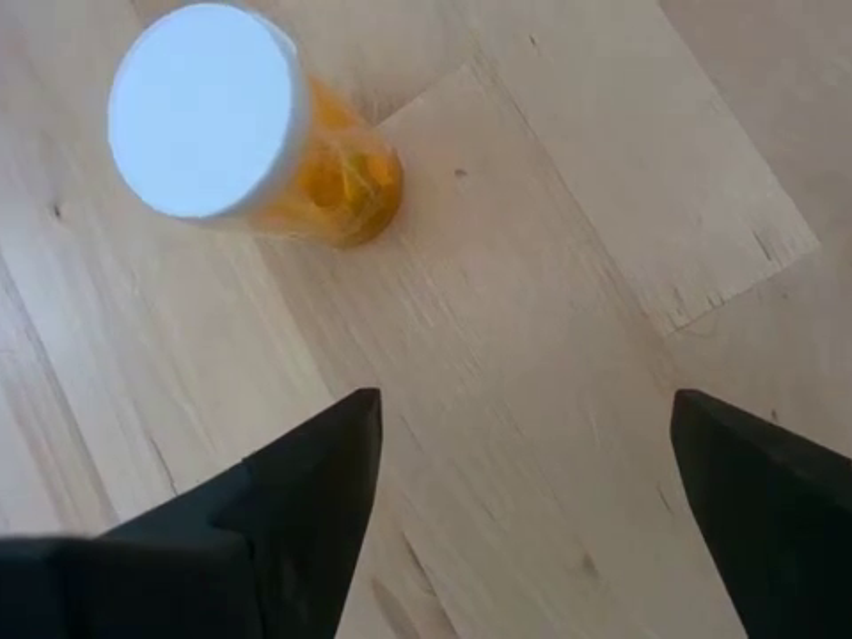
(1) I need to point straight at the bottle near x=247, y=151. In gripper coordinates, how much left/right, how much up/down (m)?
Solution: Left by 0.058 metres and up by 0.047 metres.
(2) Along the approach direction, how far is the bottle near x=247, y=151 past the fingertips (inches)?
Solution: 0.9 inches.
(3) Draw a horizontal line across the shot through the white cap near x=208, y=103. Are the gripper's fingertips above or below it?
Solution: Below.
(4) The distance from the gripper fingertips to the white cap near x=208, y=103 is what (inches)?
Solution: 3.6 inches.
